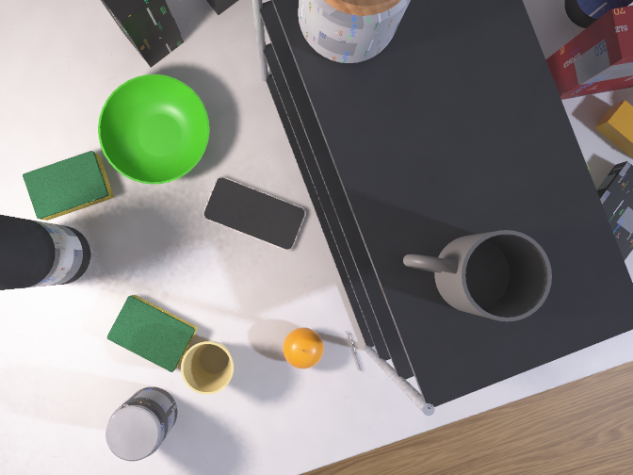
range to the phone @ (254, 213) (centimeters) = 99.5
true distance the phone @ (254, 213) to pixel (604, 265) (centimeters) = 53.4
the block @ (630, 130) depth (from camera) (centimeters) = 99.8
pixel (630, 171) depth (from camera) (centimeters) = 99.8
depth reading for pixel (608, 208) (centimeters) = 99.4
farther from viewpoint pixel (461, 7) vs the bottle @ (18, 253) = bottle @ (18, 253)
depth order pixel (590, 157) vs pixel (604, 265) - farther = pixel (590, 157)
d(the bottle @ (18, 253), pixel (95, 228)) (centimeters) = 25.3
